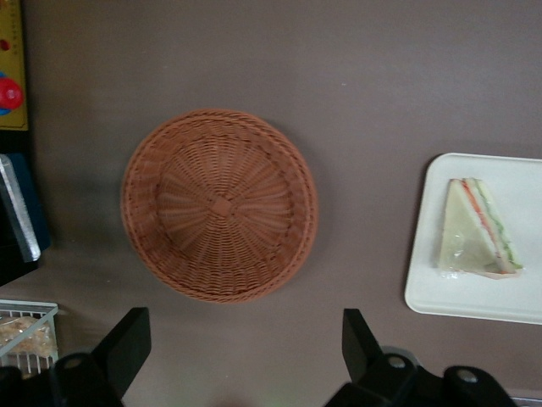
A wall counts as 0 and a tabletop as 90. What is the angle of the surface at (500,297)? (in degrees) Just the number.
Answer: 90
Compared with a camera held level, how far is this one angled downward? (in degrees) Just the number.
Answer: 76
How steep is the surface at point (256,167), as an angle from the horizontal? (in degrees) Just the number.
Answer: 4
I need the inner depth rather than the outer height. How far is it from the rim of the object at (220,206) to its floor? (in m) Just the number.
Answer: 0.05
